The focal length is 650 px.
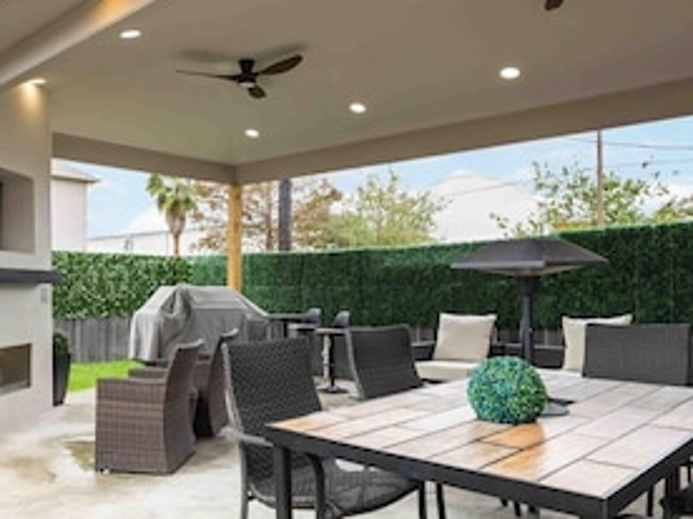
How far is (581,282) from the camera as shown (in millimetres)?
7541

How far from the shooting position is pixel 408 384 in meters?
4.07

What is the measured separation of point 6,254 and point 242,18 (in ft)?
10.2

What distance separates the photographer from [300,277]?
417 inches

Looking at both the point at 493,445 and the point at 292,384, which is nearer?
the point at 493,445

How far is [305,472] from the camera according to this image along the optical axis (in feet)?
9.68

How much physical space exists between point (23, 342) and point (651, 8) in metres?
5.97

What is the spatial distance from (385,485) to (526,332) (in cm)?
137

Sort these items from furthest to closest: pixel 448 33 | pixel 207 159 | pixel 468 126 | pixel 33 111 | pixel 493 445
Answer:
pixel 207 159
pixel 468 126
pixel 33 111
pixel 448 33
pixel 493 445

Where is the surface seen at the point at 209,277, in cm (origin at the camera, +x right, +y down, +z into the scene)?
(-275, 37, 1245)

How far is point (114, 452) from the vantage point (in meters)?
4.33

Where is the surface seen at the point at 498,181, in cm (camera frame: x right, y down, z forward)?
(427, -222, 2034)

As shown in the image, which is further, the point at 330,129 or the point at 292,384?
the point at 330,129

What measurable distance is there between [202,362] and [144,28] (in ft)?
8.72

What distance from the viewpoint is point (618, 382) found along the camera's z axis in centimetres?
405

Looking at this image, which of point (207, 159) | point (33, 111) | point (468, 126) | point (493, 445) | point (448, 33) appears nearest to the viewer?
point (493, 445)

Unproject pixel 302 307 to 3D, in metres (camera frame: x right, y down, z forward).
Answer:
(-0.80, 0.81, 10.57)

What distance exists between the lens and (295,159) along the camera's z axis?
31.9 ft

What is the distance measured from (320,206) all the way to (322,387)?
1215 cm

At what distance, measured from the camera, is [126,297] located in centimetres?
1134

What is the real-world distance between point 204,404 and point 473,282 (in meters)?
4.15

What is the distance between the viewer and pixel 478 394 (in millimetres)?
2788

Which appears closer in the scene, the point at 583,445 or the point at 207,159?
the point at 583,445
